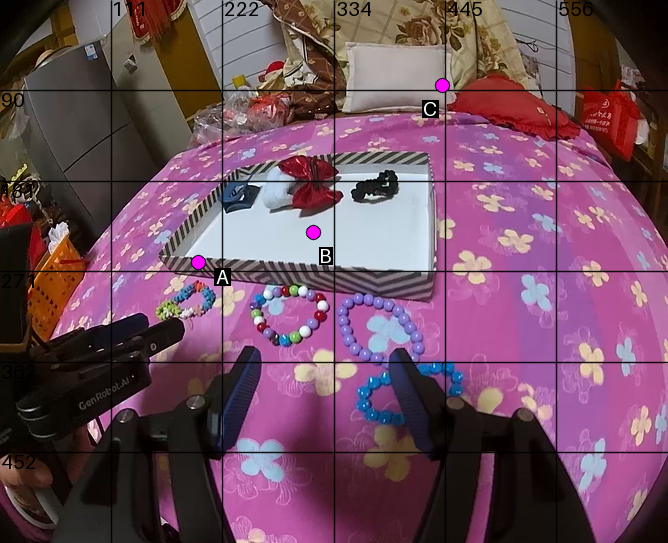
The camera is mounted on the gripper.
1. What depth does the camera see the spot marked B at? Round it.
Close to 12 inches.
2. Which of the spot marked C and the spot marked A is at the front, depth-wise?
The spot marked A, by the look of it.
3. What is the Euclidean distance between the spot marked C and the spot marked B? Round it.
Somewhere around 32 inches.
